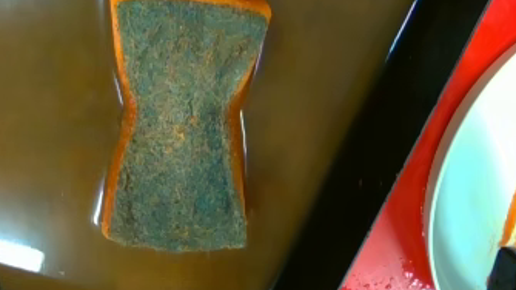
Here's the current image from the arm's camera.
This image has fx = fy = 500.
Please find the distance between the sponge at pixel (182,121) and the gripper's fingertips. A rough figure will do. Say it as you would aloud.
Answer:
Eight centimetres.
